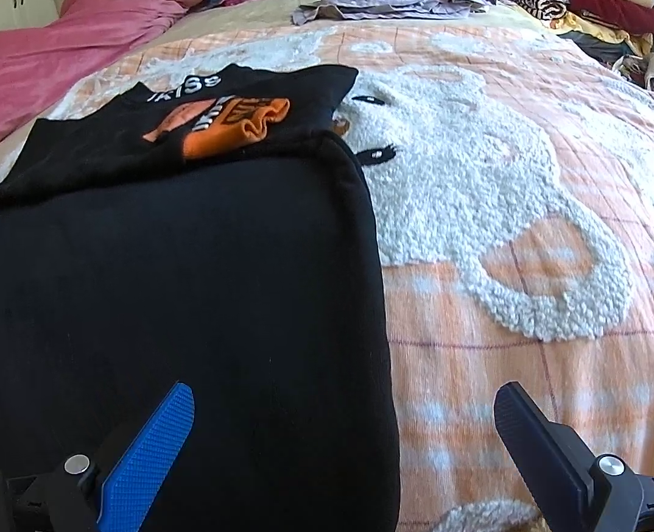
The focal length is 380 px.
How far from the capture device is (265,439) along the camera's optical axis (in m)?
0.12

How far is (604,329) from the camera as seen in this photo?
0.13 m

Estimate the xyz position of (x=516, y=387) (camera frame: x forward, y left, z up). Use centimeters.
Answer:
(9.3, -5.4, -3.5)

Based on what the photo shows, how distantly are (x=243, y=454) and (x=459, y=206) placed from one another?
0.16 metres

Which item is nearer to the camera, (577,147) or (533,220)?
(533,220)

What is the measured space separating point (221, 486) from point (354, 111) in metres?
0.28

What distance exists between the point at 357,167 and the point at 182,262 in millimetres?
106

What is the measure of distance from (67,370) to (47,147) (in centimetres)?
30.5

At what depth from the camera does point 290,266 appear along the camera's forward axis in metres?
0.17

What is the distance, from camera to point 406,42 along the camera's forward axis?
1.544 ft

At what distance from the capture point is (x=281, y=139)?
23.9 cm

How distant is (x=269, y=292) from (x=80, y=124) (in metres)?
0.36

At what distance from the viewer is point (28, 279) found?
0.625ft

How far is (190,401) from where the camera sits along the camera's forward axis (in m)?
0.11

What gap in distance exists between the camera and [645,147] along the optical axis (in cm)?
23.6

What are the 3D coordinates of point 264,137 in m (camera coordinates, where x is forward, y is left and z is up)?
(0.249, 0.044, 0.090)

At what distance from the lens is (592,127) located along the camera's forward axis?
0.848 ft

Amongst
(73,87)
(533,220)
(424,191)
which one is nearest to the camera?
(533,220)

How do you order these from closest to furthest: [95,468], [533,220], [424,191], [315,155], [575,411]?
[95,468] < [575,411] < [533,220] < [424,191] < [315,155]

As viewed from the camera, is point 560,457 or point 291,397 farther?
point 291,397

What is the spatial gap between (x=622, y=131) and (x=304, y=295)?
34.2cm

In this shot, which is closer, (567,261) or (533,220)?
(567,261)

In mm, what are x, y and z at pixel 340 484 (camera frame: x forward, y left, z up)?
(112, -4, -75)
